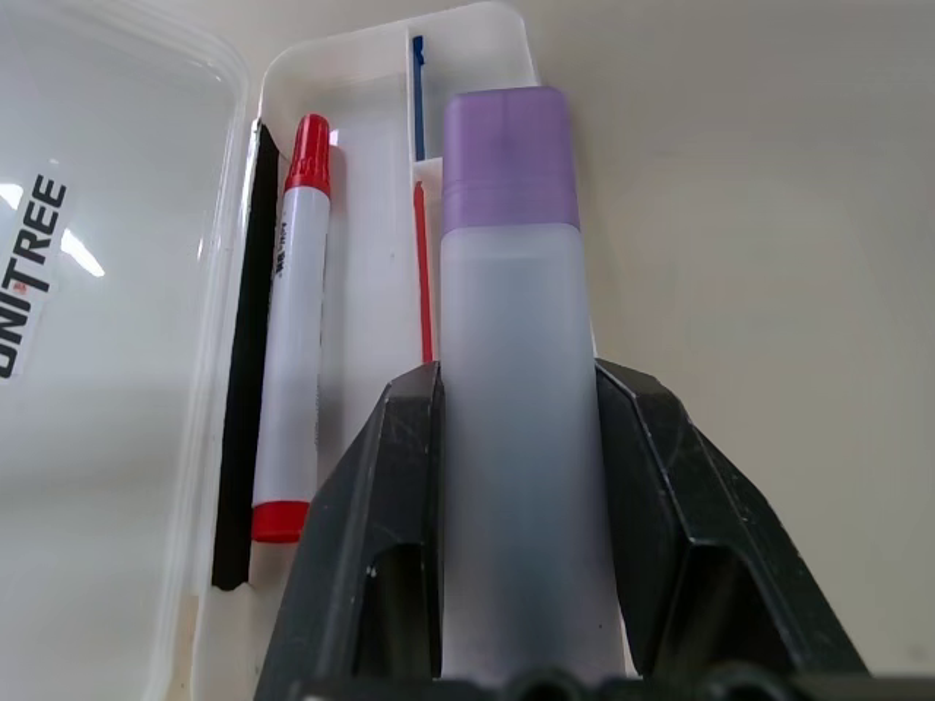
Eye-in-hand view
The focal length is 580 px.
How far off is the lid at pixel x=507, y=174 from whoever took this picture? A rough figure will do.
Estimated at 10 centimetres.
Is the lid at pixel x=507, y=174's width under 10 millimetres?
No.
